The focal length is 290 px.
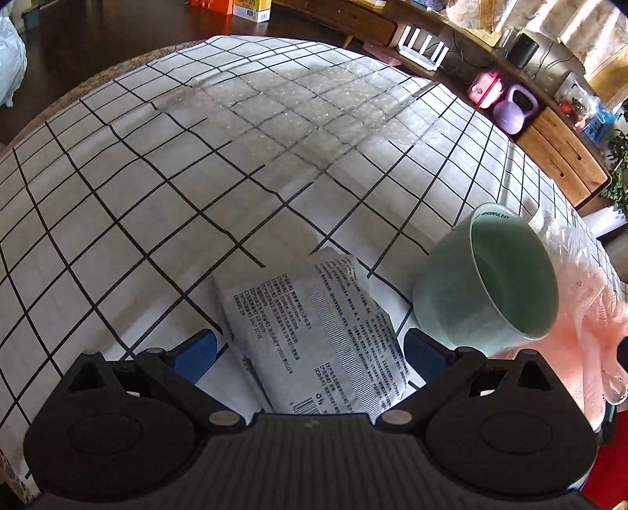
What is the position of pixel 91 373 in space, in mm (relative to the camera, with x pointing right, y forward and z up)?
(-70, 69, -36)

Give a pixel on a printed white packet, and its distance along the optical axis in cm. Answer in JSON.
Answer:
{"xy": [314, 334], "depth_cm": 13.9}

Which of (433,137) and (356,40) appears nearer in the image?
(433,137)

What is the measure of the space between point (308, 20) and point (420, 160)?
1.933 meters

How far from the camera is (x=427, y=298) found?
16.4 cm

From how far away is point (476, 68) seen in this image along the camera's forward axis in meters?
1.200

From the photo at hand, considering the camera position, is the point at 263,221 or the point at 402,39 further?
the point at 402,39

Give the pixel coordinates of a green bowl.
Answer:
[487,279]

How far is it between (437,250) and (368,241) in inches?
2.22

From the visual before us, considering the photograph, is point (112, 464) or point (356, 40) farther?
point (356, 40)

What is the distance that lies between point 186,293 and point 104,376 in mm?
94

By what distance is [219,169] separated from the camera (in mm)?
202

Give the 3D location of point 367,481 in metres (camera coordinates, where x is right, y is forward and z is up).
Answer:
(0.010, 0.042, -0.040)

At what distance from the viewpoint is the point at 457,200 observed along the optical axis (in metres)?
0.256

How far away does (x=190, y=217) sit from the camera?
18.0cm

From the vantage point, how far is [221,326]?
155mm

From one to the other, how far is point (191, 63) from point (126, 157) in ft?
0.549

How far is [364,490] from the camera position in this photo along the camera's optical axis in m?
0.040

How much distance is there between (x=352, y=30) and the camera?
4.099ft

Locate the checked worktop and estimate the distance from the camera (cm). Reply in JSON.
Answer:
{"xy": [118, 196], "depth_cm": 17.3}
